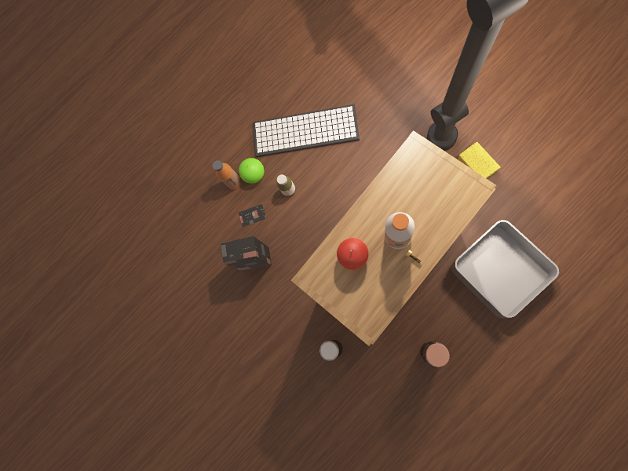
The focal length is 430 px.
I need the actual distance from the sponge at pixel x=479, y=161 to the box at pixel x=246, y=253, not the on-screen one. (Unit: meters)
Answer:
approx. 0.76 m
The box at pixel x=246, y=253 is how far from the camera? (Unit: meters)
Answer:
approx. 1.22 m
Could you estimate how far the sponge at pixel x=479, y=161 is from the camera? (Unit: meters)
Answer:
approx. 1.31 m
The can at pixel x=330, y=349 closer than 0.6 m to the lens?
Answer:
no
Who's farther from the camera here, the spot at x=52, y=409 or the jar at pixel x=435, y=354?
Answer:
the spot at x=52, y=409
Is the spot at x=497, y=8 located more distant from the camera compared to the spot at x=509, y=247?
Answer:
no
